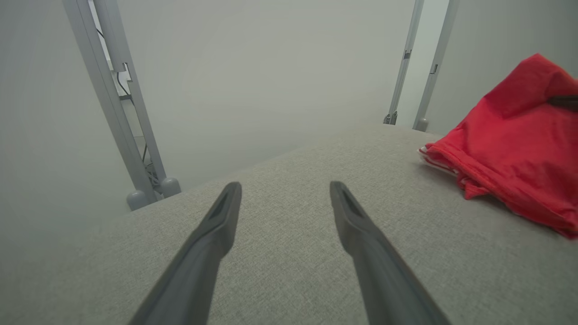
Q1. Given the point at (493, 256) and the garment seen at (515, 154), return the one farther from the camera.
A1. garment seen at (515, 154)

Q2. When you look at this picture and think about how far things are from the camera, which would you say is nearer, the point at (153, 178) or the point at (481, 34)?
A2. point at (153, 178)

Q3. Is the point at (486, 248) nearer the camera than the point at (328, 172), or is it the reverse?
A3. point at (486, 248)

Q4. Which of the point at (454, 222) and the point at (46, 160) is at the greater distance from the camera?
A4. point at (46, 160)

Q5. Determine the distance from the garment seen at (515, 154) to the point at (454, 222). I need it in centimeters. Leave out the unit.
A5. 13.3

